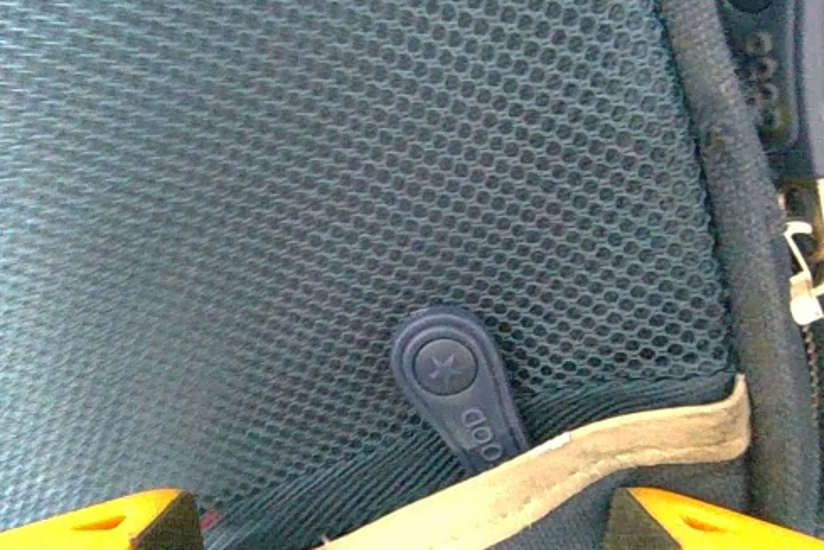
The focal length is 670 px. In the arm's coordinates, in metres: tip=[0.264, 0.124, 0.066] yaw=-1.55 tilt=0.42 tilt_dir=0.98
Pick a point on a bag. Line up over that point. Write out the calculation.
Bag: at (204, 134)
Going straight down, the gripper lands at: (402, 520)
Error right in the picture ≈ -0.024 m
Error up in the picture ≈ 0.054 m
Picture right, in the arm's axes = (cos(yaw), sin(yaw)) = (cos(-1.55), sin(-1.55)) = (0.021, -1.000)
Picture up, in the arm's axes = (-sin(yaw), cos(yaw)) = (1.000, 0.021)
Move = error right * picture right + error up * picture up = -0.024 * (0.021, -1.000) + 0.054 * (1.000, 0.021) = (0.053, 0.025) m
Goal = tip + move = (0.264, 0.124) + (0.053, 0.025) = (0.317, 0.149) m
Length of the move = sqrt(0.053^2 + 0.025^2) = 0.059 m
Lined up before moving (within 0.02 m)? 0.059 >= 0.02, so no
